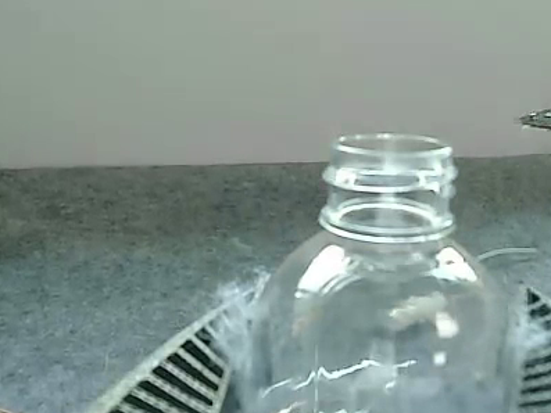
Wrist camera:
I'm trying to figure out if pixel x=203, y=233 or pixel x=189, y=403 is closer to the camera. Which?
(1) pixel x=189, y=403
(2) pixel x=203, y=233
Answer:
1
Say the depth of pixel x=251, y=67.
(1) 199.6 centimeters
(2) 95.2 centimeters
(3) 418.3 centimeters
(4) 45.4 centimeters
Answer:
4
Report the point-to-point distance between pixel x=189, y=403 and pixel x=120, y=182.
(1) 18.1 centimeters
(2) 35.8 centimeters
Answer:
2
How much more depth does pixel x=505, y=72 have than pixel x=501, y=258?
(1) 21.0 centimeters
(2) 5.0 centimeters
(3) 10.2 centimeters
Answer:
3
